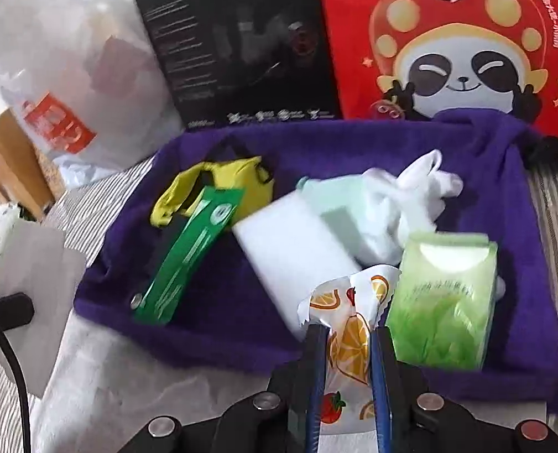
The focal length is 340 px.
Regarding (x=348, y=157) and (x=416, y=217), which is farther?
(x=348, y=157)

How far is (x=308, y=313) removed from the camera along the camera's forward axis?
0.125 meters

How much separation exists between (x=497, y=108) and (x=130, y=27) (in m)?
0.416

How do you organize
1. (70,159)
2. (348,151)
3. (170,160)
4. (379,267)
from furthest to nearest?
(70,159) > (170,160) > (348,151) > (379,267)

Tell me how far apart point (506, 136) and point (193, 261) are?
246 mm

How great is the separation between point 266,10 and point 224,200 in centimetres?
17.9

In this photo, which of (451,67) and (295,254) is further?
(451,67)

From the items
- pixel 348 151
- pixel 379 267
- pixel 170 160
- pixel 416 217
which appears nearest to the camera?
pixel 379 267

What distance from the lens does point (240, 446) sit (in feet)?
0.204

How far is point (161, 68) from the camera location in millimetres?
357

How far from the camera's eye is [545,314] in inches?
5.05

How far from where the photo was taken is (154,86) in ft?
1.245

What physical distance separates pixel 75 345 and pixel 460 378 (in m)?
0.294

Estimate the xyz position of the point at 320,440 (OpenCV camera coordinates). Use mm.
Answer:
(17, 114, 155)

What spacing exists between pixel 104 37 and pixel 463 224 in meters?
0.420

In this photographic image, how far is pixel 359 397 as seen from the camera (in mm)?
105

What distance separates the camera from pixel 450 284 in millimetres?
157

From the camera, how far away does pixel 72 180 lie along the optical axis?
447mm

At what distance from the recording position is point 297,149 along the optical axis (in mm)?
300

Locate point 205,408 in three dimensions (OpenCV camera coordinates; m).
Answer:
(-0.051, 0.111, 0.188)

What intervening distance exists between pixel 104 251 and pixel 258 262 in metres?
0.151

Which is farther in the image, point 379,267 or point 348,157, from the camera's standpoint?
point 348,157

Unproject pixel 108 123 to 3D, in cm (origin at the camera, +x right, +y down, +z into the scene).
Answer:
(-21.2, -12.4, 36.3)
